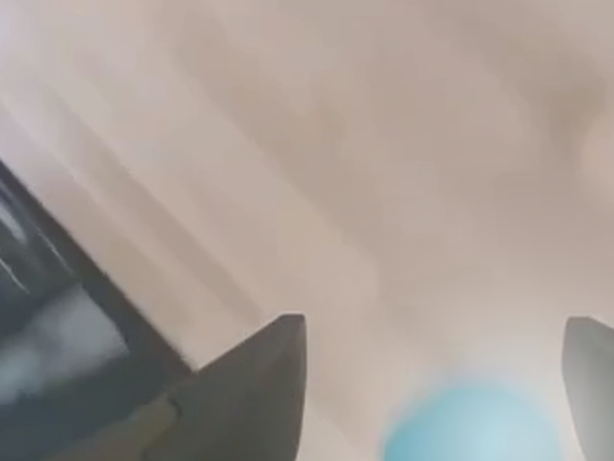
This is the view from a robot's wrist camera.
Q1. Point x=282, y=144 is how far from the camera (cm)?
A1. Roughly 42.1 centimeters

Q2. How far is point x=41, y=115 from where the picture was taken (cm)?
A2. Roughly 52.1 centimeters

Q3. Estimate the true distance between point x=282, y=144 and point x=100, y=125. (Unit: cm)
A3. Roughly 15.7 centimeters

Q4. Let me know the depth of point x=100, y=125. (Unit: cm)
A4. Roughly 49.4 centimeters

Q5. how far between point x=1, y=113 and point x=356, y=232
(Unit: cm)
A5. Roughly 32.2 centimeters

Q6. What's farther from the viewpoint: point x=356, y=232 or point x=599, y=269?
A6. Point x=356, y=232

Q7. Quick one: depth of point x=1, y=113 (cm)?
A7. Roughly 54.3 centimeters

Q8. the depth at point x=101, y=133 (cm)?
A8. Roughly 49.5 centimeters

